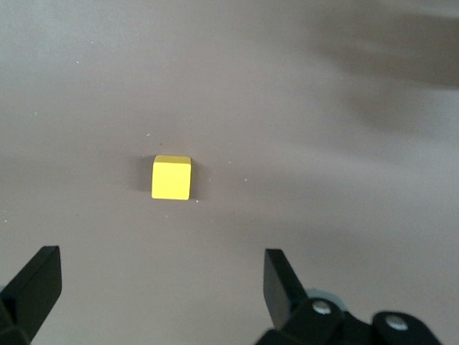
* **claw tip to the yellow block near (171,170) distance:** 0.295 metres.
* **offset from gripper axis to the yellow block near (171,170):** Left: 0.009 metres / down: 0.026 metres.
